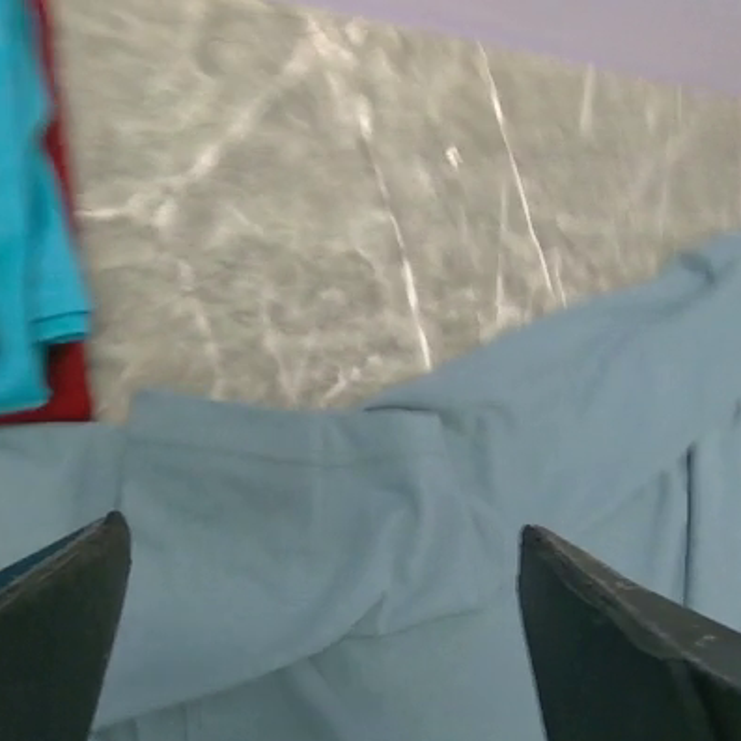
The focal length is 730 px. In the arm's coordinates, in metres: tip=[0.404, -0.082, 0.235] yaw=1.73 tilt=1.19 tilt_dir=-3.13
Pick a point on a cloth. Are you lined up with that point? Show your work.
Cloth: at (318, 717)
Where the gripper would land if lowered straight down: (179, 608)
Gap right in the image ≈ 0.071 m
Gap up in the image ≈ -0.050 m
Image right, in the arm's axes = (cos(yaw), sin(yaw)) = (cos(1.73), sin(1.73)) = (-0.159, 0.987)
Image up, in the arm's axes = (-sin(yaw), cos(yaw)) = (-0.987, -0.159)
Move = gap right × image right + gap up × image up = 0.071 × (-0.159, 0.987) + (-0.050) × (-0.987, -0.159) = (0.038, 0.078) m
Goal = tip + move = (0.404, -0.082) + (0.038, 0.078) = (0.442, -0.004) m
Length of the move = √(0.038² + 0.078²) = 0.087 m
Lined up (within 0.02 m)? 0.087 ≥ 0.02, so no
